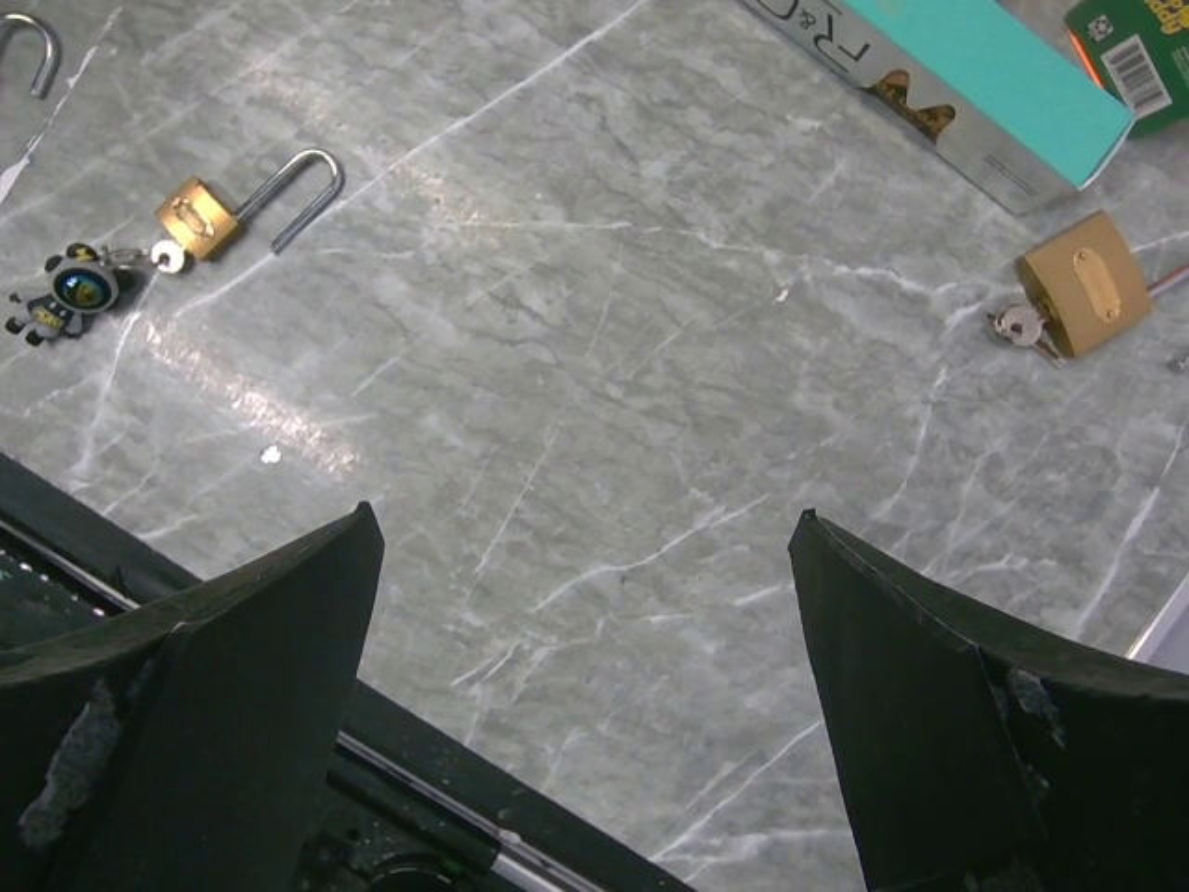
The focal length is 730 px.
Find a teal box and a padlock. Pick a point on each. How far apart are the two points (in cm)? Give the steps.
Teal box: pixel (1000, 103), depth ≈ 31.1 cm
Padlock: pixel (1084, 279), depth ≈ 35.0 cm
Offset in the image plane ≈ 9.1 cm
Depth offset = 35.0 - 31.1 = 3.9 cm
Straight-line distance = sqrt(offset in the image plane^2 + depth offset^2) = sqrt(9.1^2 + 3.9^2) = 9.9 cm
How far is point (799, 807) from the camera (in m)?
0.38
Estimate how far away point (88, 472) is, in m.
0.36
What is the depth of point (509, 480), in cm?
36.4
